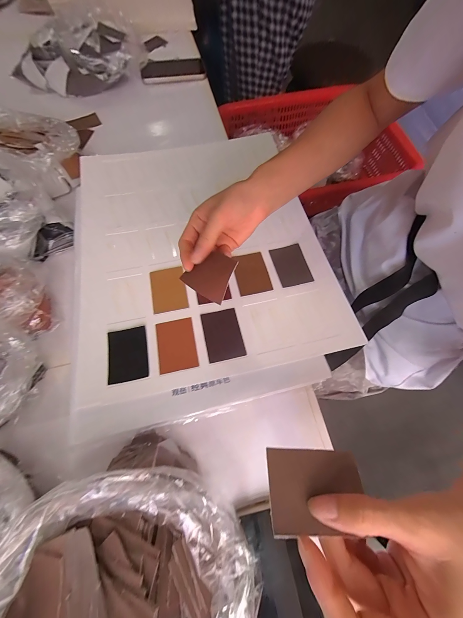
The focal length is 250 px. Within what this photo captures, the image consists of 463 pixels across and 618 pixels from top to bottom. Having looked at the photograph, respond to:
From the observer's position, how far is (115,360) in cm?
30.0

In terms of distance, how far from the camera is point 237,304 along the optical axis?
33.8 centimetres

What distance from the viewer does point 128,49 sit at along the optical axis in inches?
22.03

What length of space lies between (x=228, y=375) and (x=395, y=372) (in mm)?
270

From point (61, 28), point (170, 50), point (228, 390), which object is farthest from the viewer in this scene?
point (170, 50)

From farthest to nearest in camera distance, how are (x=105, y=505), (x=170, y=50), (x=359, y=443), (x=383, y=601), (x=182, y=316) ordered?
(x=359, y=443), (x=170, y=50), (x=182, y=316), (x=105, y=505), (x=383, y=601)

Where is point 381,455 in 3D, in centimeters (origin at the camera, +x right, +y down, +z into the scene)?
(62.1, 60.7, 102.2)

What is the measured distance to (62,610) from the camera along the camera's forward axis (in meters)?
0.179

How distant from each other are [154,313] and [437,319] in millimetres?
371

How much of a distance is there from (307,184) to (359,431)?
3.760 ft

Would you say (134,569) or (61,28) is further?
(61,28)

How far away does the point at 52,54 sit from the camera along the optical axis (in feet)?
1.817

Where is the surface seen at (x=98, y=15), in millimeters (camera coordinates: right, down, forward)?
(-303, -666, 559)

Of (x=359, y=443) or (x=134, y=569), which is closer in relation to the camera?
(x=134, y=569)

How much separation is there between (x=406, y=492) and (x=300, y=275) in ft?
3.519

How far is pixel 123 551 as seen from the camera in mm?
206

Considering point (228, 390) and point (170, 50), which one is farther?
point (170, 50)

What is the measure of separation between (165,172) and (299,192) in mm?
265

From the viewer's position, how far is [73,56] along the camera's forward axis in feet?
1.703

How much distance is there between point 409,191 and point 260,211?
0.226m

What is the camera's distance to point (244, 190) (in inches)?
10.77

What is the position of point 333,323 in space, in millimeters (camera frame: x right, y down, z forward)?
(134, 18, 323)

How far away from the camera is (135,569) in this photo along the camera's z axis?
0.198 meters
